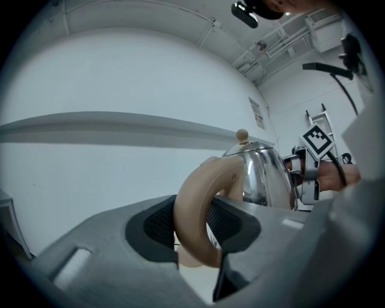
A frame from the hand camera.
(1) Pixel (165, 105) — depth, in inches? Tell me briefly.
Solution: In this image, the depth of pixel (165, 105) is roughly 20.4 in.
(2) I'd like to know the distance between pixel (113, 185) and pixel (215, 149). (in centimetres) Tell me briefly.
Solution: Pixel (113, 185) and pixel (215, 149) sit about 86.3 cm from each other.
